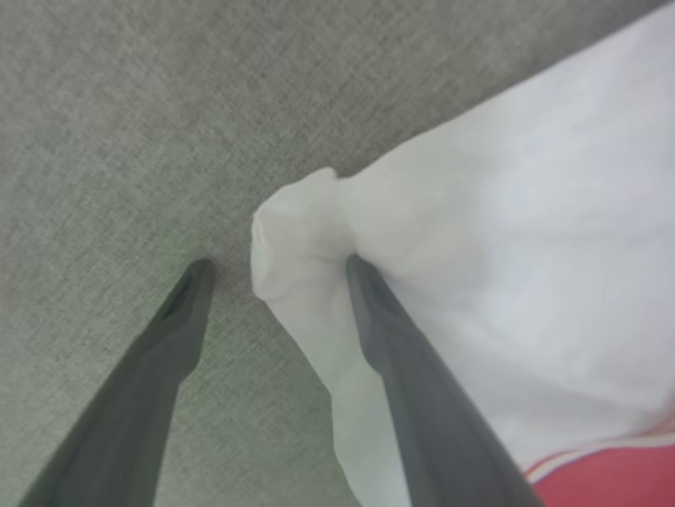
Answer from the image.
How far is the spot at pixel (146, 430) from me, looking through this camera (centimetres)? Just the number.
6.3
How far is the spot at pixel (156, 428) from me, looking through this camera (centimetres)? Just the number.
6.7
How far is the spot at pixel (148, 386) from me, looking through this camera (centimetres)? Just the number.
6.6
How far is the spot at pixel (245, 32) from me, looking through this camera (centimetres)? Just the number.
7.1
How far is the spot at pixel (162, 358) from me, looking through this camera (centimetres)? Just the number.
7.1
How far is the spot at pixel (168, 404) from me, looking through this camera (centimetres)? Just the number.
7.2
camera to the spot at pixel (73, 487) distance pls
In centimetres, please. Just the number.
4.8
